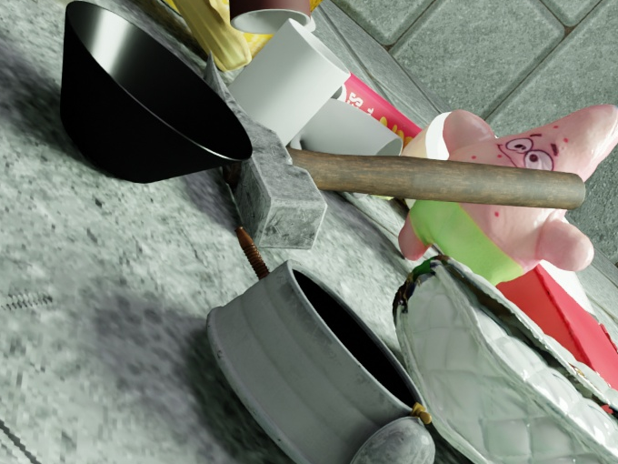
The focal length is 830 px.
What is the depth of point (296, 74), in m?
0.722
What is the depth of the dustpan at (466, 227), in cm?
96.3
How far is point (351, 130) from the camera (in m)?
0.744
